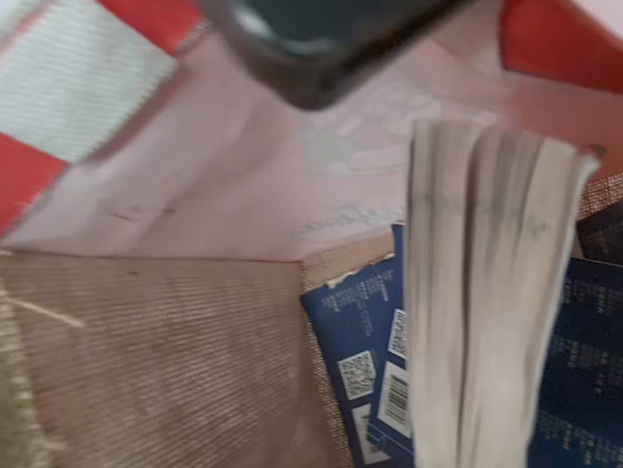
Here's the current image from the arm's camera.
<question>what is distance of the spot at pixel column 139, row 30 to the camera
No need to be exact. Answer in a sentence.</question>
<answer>From where the picture was taken, the spot at pixel column 139, row 30 is about 126 mm away.</answer>
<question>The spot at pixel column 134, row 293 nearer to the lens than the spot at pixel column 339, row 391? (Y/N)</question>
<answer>Y</answer>
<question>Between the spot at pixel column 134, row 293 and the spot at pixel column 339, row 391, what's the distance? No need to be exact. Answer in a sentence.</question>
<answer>The real-world distance between the spot at pixel column 134, row 293 and the spot at pixel column 339, row 391 is approximately 155 mm.</answer>
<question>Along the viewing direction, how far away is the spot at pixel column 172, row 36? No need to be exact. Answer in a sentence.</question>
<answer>The spot at pixel column 172, row 36 appears at a camera distance of 128 mm.</answer>
